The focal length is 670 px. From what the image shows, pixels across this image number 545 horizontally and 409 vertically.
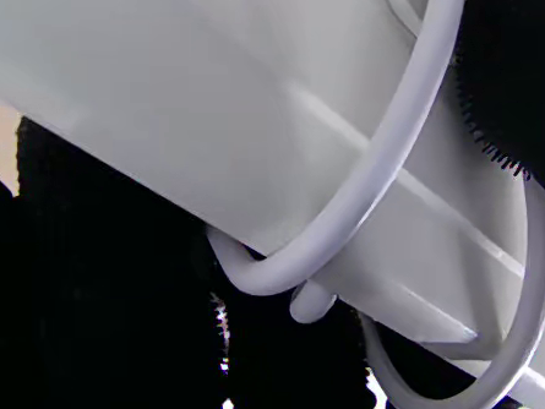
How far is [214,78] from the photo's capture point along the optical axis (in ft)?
0.287

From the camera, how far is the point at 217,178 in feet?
0.293

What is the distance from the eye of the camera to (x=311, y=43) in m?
0.094

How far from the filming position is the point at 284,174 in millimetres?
93

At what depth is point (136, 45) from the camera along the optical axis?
0.083 metres

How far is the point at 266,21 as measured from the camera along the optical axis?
0.091 meters

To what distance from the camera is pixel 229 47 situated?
88 millimetres

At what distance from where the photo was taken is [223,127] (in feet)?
0.291
